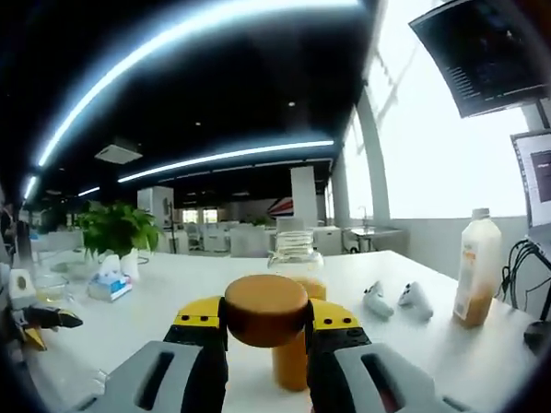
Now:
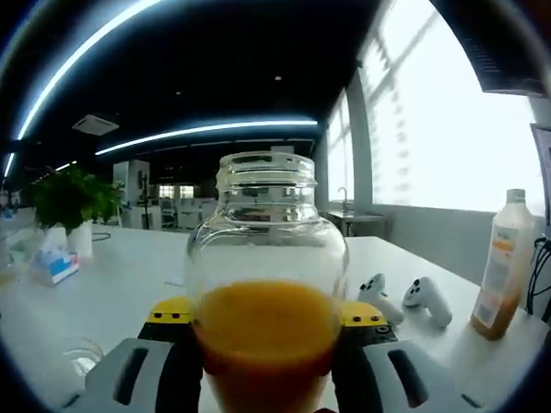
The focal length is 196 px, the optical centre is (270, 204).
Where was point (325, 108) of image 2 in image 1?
[339, 127]
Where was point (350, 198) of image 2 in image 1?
[370, 214]
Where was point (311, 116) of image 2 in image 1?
[327, 136]
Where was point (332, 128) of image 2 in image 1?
[347, 146]
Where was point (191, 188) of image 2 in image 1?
[214, 212]
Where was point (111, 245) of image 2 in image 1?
[152, 268]
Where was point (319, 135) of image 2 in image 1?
[336, 154]
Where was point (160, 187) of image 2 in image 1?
[184, 212]
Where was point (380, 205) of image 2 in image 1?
[396, 219]
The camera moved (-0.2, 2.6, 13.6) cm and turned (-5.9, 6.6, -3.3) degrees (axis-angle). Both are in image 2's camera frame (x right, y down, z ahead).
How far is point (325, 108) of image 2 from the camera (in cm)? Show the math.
Same point in image 1: (339, 127)
Lens distortion: too large to triangulate
Depth ≈ 354.2 cm
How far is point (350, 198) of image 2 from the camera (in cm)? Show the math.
Same point in image 1: (370, 214)
Lens distortion: too large to triangulate
Depth ≈ 259.5 cm
